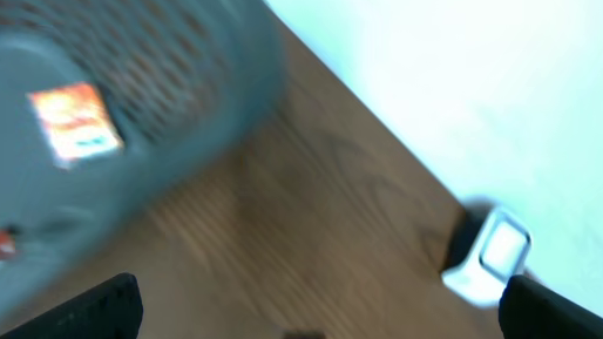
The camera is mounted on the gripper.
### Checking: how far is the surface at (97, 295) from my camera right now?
3.2 in

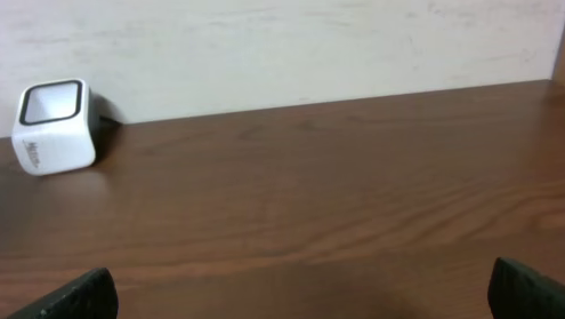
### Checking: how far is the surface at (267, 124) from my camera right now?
21.6 in

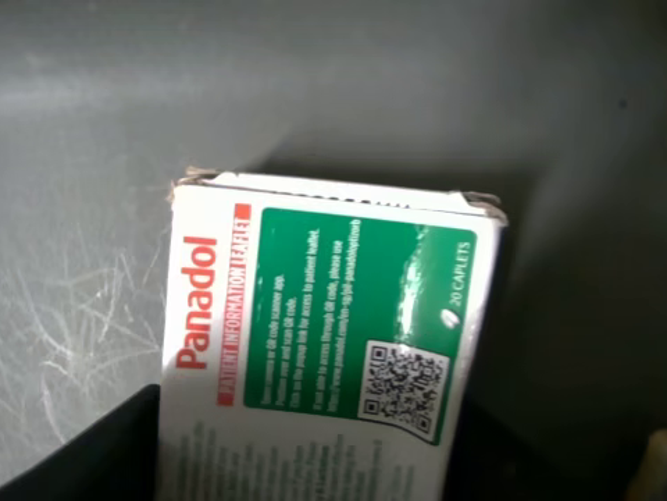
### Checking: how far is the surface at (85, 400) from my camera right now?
3.7 in

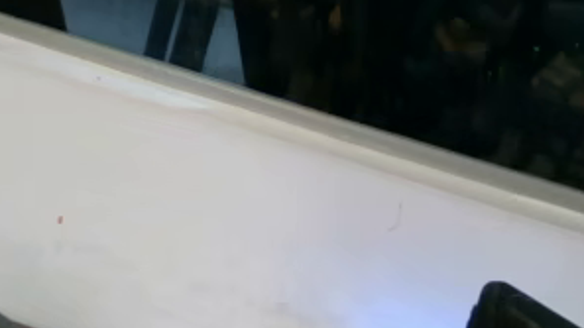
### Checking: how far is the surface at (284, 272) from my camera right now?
29.4 in

